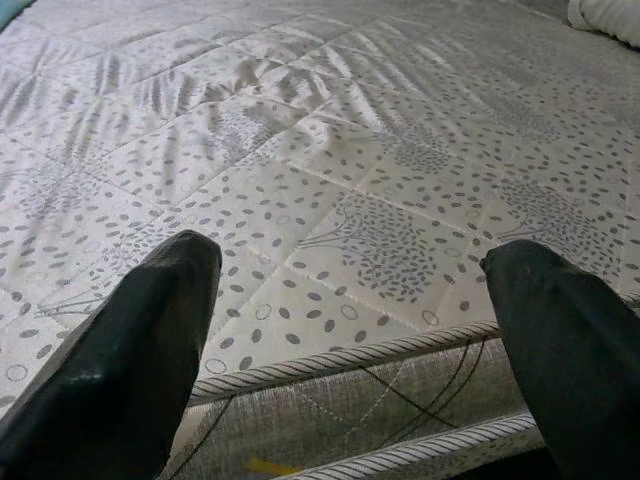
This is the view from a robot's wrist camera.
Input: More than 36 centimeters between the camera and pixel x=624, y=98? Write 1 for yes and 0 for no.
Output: 1
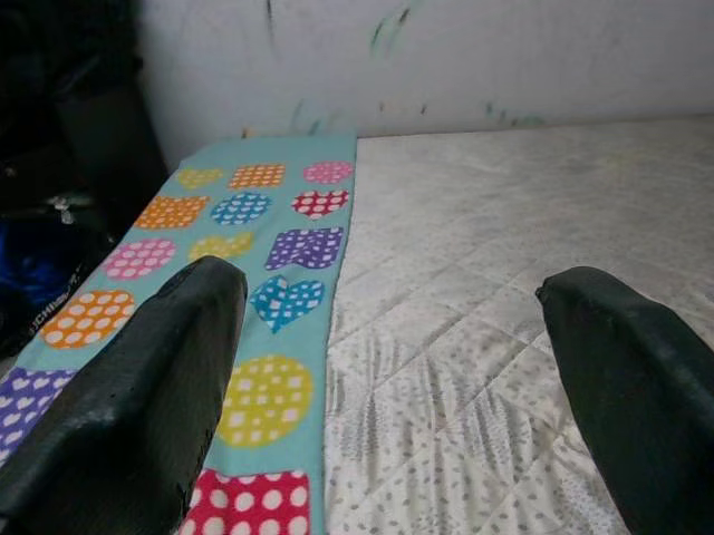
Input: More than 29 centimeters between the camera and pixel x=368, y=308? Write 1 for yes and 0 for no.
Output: 1
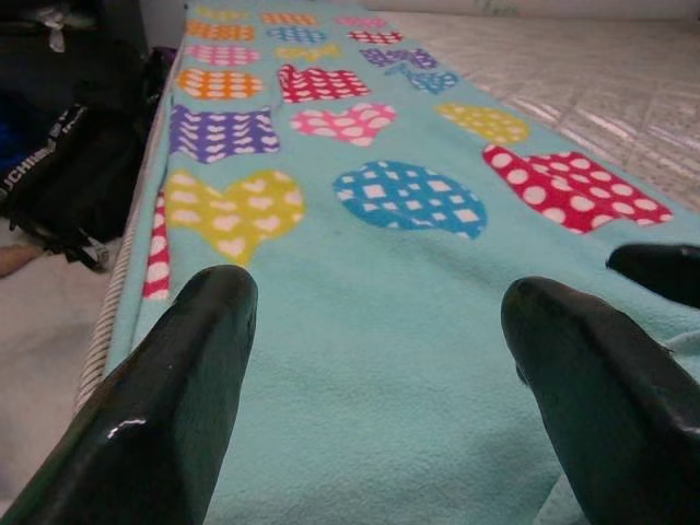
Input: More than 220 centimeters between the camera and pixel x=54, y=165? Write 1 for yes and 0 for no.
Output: 0
